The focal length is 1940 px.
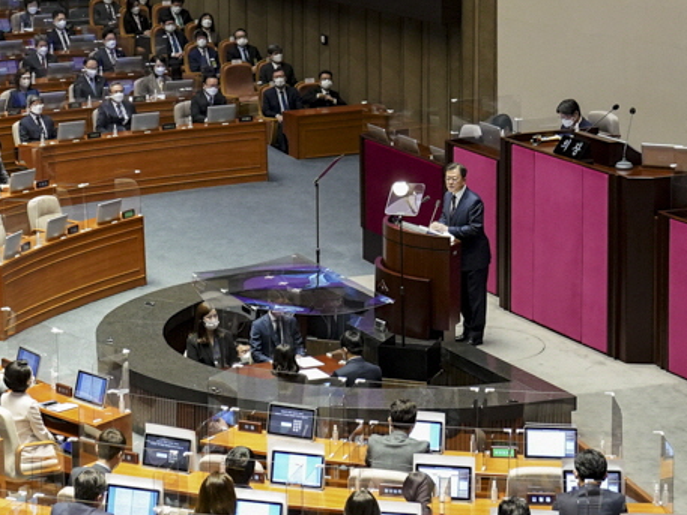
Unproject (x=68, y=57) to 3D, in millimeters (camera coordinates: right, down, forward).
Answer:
(-3414, -2489, 23913)

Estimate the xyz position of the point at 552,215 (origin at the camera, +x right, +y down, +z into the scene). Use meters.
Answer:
(1.66, -0.34, 15.70)

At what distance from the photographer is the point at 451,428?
11793mm

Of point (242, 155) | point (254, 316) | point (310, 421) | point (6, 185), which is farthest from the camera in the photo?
point (242, 155)

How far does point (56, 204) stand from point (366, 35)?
734 cm

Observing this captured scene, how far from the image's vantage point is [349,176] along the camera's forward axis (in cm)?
2199

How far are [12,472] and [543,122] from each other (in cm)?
694

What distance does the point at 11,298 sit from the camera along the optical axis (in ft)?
52.6

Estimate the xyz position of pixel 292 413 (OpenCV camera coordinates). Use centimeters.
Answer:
(-31, 95, 1185)

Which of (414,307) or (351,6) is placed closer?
(414,307)

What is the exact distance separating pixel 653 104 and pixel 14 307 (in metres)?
6.64

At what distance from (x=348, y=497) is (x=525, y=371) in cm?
471

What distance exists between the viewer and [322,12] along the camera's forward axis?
24.3 metres

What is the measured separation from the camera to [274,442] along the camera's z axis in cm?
1149

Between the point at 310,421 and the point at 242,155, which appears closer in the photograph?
the point at 310,421

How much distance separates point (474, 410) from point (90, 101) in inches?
406

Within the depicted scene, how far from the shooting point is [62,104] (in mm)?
20958

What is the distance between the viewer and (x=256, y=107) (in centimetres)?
2222

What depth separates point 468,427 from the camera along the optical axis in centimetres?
1177

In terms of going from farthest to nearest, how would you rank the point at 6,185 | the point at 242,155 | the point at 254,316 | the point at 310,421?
the point at 242,155
the point at 6,185
the point at 254,316
the point at 310,421

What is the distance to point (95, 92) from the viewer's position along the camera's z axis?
2150 cm

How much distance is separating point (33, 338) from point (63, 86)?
737 centimetres
